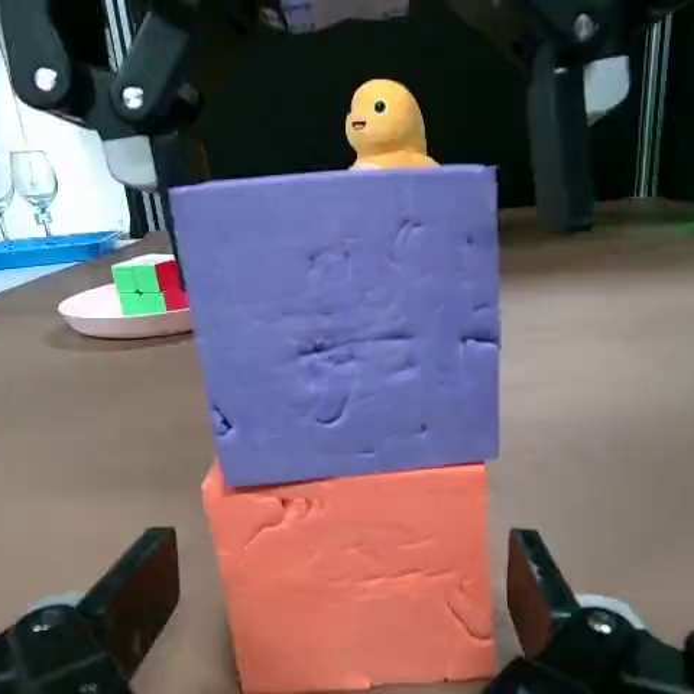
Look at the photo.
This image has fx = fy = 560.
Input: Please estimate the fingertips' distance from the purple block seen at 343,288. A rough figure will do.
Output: 8 centimeters
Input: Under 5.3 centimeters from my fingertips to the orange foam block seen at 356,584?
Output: yes
